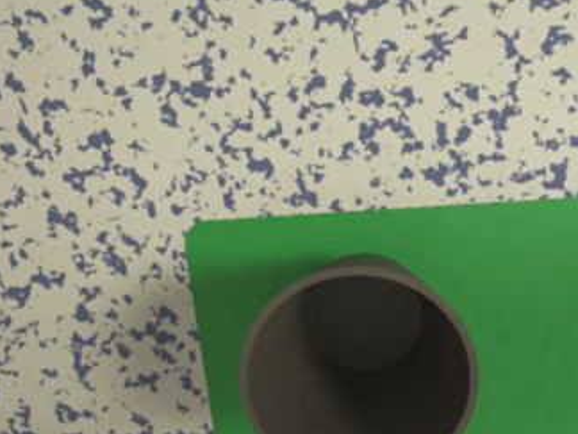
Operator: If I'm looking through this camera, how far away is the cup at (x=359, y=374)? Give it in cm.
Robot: 28.5
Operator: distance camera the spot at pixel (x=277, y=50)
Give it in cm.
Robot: 27.5
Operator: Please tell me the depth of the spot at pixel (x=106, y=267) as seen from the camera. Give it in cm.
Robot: 30.2
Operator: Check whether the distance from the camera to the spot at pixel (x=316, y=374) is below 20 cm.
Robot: No
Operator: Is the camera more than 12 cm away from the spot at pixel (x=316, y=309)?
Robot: Yes
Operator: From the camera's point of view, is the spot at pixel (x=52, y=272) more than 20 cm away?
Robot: Yes
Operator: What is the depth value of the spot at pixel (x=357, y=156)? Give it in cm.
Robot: 27.6
